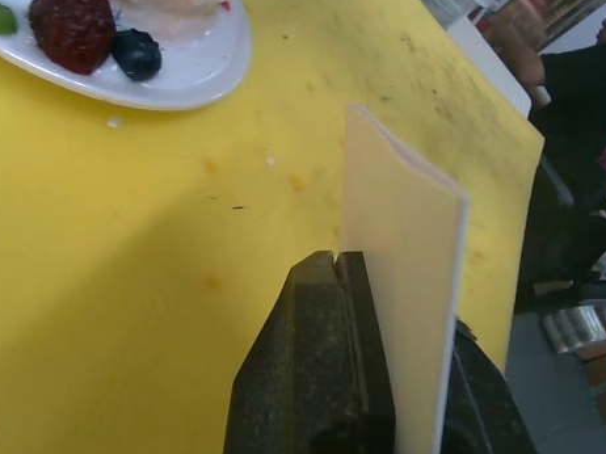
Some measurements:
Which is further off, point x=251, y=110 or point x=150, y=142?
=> point x=251, y=110
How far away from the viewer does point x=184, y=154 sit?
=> 0.154 m
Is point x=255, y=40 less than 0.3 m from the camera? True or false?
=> true
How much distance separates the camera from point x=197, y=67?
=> 0.159 m
